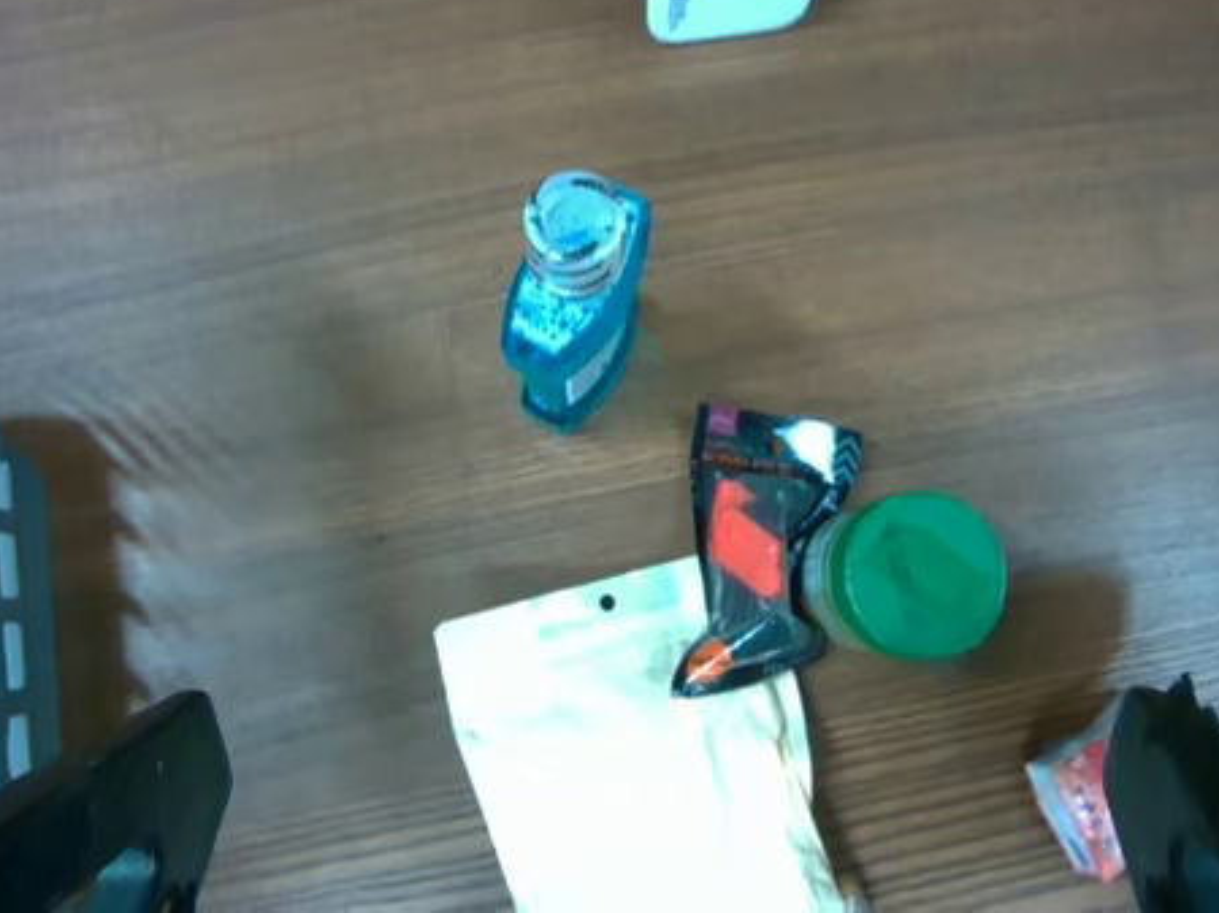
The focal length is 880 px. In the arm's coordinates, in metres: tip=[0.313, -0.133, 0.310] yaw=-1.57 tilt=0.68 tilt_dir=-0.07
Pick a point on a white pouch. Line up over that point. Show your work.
White pouch: at (643, 787)
Where the gripper would land: (625, 655)
Gap right in the image ~ 0.009 m
Gap up in the image ~ -0.053 m
Image right, in the arm's axes = (cos(yaw), sin(yaw)) = (cos(-1.57), sin(-1.57)) = (0.001, -1.000)
Image up, in the arm's axes = (-sin(yaw), cos(yaw)) = (1.000, 0.001)
Move = gap right * image right + gap up * image up = 0.009 * (0.001, -1.000) + (-0.053) * (1.000, 0.001) = (-0.053, -0.009) m
Goal = tip + move = (0.313, -0.133) + (-0.053, -0.009) = (0.260, -0.142) m
Distance to move = sqrt((-0.053)**2 + (-0.009)**2) = 0.054 m
Lined up to begin with (within 0.02 m)? 0.054 >= 0.02, so no
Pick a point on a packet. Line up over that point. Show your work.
Packet: at (773, 464)
Where the gripper would land: (625, 655)
Gap right in the image ~ 0.067 m
Gap up in the image ~ 0.087 m
Image right, in the arm's axes = (cos(yaw), sin(yaw)) = (cos(-1.57), sin(-1.57)) = (0.001, -1.000)
Image up, in the arm's axes = (-sin(yaw), cos(yaw)) = (1.000, 0.001)
Move = gap right * image right + gap up * image up = 0.067 * (0.001, -1.000) + 0.087 * (1.000, 0.001) = (0.087, -0.067) m
Goal = tip + move = (0.313, -0.133) + (0.087, -0.067) = (0.400, -0.200) m
Distance to move = sqrt(0.087**2 + (-0.067)**2) = 0.110 m
Lined up to begin with (within 0.02 m)? 0.110 >= 0.02, so no
